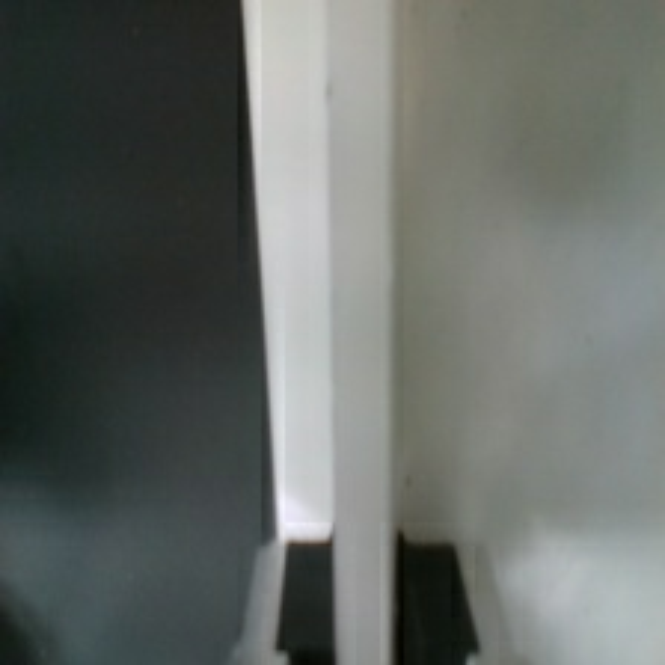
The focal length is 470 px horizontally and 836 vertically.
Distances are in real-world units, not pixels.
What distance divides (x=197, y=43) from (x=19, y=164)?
74 millimetres

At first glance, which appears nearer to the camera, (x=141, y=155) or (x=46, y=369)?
(x=141, y=155)

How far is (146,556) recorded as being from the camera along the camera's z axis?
162 millimetres

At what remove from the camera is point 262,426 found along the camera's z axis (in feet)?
0.363

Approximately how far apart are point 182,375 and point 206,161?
0.127ft

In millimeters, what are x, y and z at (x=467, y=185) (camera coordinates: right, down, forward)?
(21, -13, 77)

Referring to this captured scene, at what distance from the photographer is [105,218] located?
0.462ft

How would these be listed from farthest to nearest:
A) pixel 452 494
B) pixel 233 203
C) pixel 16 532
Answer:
pixel 16 532
pixel 233 203
pixel 452 494

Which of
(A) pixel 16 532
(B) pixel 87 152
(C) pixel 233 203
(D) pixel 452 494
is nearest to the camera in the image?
(D) pixel 452 494

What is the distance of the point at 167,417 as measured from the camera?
147 millimetres

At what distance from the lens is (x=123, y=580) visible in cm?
16.9

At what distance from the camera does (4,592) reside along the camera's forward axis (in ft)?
0.655

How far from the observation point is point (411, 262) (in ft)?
0.268

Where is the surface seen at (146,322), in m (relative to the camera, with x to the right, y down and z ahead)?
(-0.058, -0.001, 0.143)

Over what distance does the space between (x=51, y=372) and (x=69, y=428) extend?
12 millimetres

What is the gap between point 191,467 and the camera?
14.7 centimetres

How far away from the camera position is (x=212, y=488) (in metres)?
0.145

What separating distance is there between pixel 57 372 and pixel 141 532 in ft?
0.138

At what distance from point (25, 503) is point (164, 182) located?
0.355ft

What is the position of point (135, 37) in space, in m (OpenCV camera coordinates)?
(-0.054, -0.044, 0.125)

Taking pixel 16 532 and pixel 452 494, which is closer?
pixel 452 494

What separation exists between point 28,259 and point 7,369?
0.102 feet

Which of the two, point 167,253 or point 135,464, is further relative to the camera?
point 135,464
